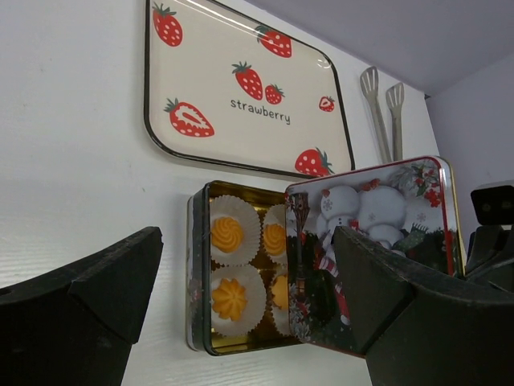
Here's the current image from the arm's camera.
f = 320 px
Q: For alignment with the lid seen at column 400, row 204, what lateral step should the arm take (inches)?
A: right 4.8 inches
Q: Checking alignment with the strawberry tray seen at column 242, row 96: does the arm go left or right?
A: left
